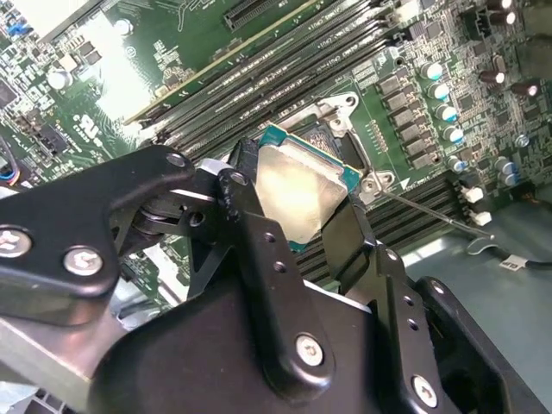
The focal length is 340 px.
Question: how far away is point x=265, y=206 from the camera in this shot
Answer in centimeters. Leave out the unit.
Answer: 14.9

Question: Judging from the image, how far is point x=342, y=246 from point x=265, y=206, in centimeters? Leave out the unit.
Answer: 3.7

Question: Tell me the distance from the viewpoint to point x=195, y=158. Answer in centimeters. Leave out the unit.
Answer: 20.2

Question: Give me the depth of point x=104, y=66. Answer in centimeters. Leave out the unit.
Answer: 17.9

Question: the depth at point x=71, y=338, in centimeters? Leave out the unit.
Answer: 5.6

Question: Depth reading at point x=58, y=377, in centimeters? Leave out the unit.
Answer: 5.3

